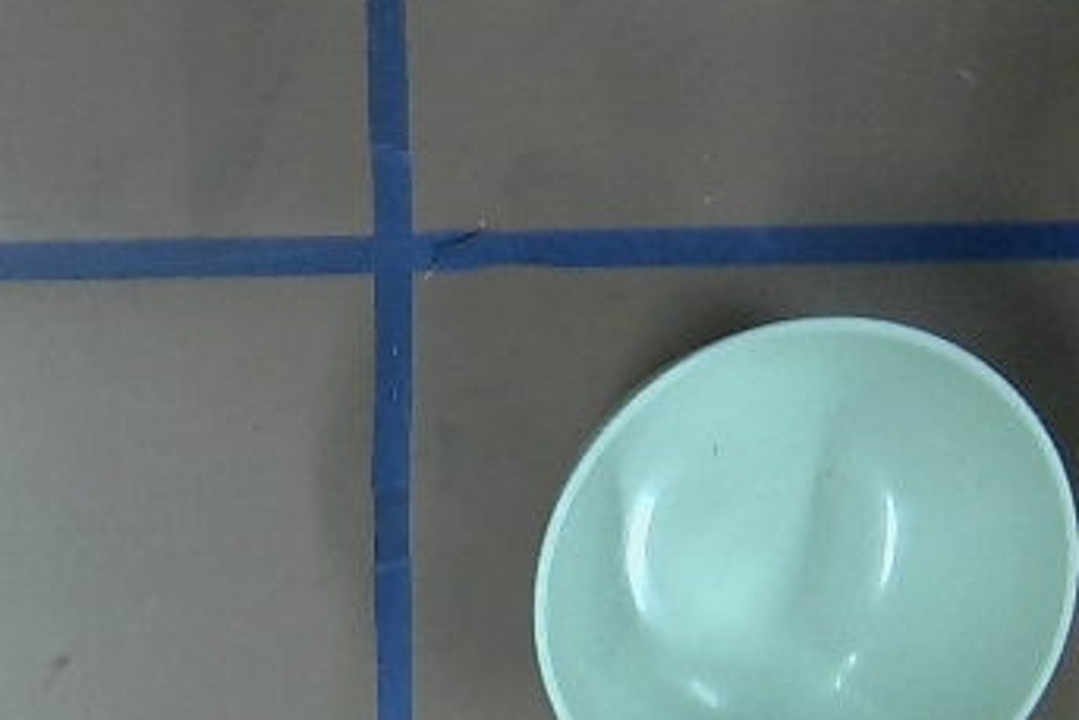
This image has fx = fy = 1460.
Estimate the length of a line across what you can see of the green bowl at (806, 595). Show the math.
Physical size: about 13.3 cm
Opposite edges: (536, 584), (1077, 584)
Apparent size = 1077 - 536 = 541 px
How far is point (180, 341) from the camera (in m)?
0.39
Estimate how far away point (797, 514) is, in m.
0.41
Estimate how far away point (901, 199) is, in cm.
38.5
